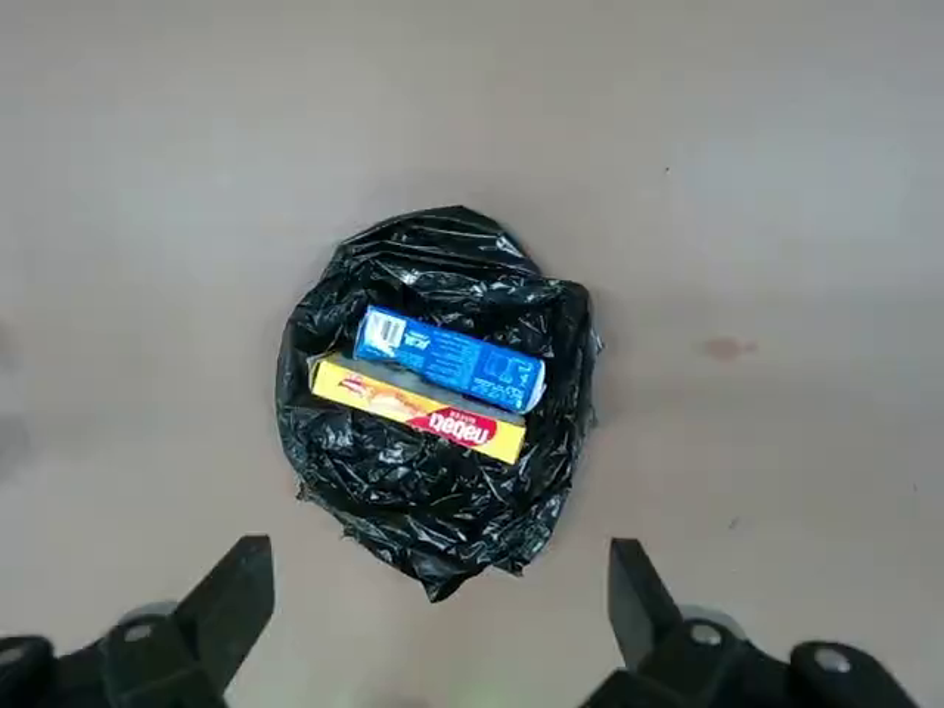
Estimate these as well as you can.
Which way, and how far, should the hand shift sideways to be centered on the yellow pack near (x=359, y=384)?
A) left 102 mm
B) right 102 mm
A

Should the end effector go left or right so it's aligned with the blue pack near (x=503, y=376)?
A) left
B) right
B

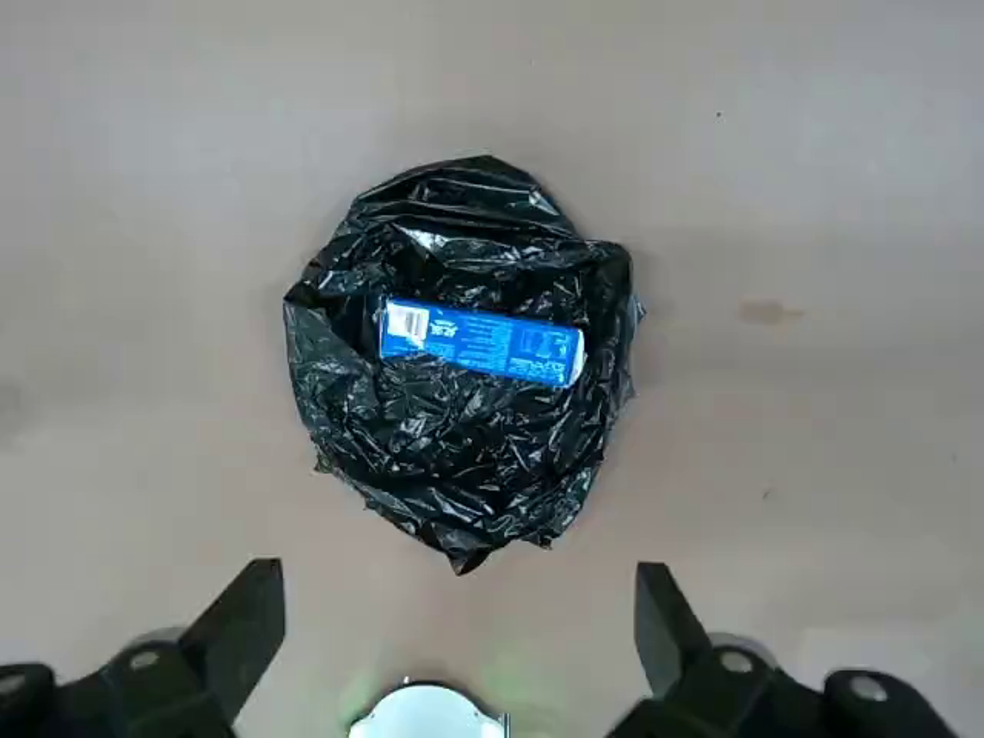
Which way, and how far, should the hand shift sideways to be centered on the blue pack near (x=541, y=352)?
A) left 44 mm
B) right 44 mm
B

